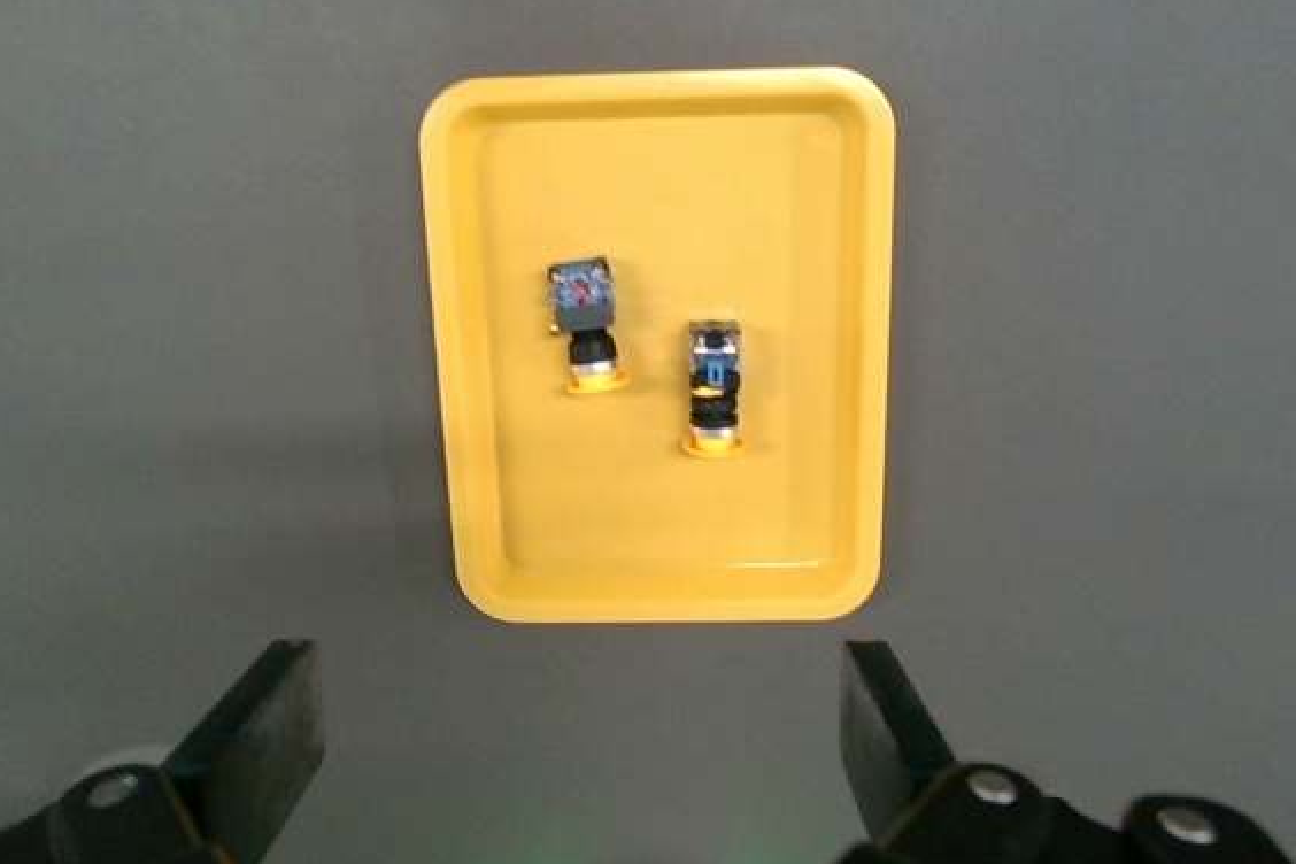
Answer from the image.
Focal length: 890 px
[request] Does a 37 centimetres opening suffice to grasp the yellow tray at column 731, row 189 across its width?
[reply] yes
[request] What's the distance from my viewpoint to the yellow tray at column 731, row 189? Answer in a sentence.
[reply] The distance between the lens and the yellow tray at column 731, row 189 is 52.8 centimetres.
